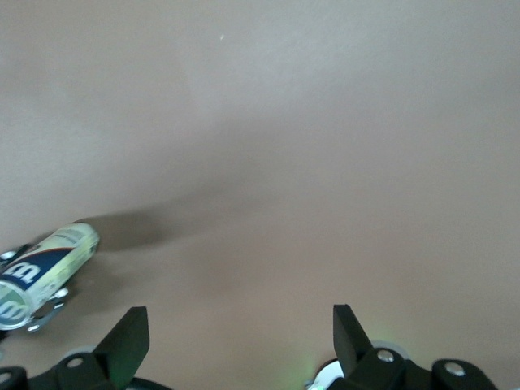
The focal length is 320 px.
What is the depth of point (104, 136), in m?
0.549
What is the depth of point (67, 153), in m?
0.557
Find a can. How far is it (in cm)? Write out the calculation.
Location: (29, 280)
Edges: (22, 255), (58, 290)
Apparent size = √((58 − 22)² + (290 − 255)²) = 50 px
Actual size ≈ 7.2 cm
Depth = focal length × actual size / apparent size = 320 × 7.2 / 50 = 46.1 cm
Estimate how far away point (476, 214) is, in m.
0.610
